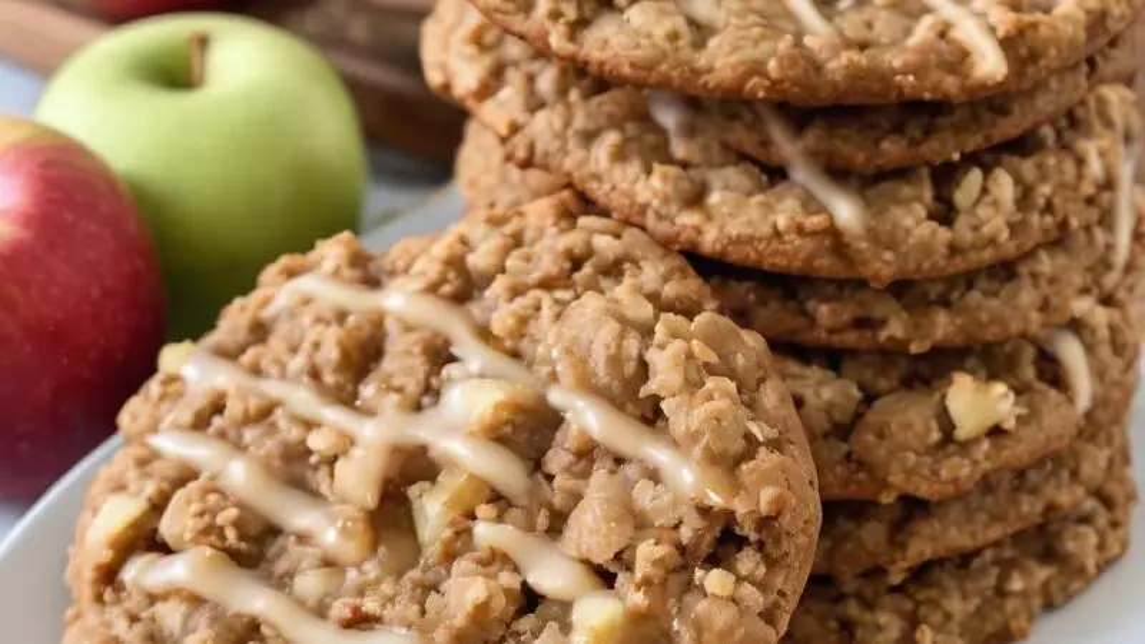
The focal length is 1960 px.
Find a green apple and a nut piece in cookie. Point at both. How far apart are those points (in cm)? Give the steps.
Green apple: pixel (215, 145), depth ≈ 37.6 cm
Nut piece in cookie: pixel (979, 405), depth ≈ 28.7 cm
Gap in the image plane ≈ 13.6 cm
Depth gap = 37.6 - 28.7 = 8.9 cm
Straight-line distance = sqrt(gap in the image plane^2 + depth gap^2) = sqrt(13.6^2 + 8.9^2) = 16.3 cm
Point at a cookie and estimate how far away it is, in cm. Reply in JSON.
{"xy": [979, 507], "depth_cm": 29.7}
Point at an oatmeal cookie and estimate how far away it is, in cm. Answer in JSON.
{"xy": [913, 120], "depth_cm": 28.2}
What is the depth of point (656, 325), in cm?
27.2
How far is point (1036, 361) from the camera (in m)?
0.300
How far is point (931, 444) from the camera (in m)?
0.286
